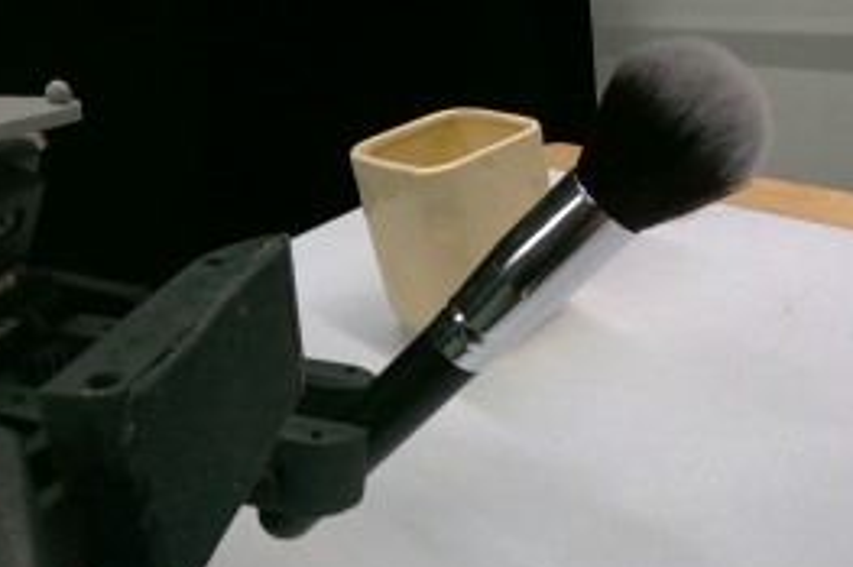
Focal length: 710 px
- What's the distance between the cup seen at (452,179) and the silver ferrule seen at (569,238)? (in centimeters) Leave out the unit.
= 18.5
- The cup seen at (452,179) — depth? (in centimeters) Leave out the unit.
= 32.6
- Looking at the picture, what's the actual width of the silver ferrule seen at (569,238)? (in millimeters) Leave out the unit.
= 18
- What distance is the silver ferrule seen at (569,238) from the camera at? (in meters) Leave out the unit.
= 0.147
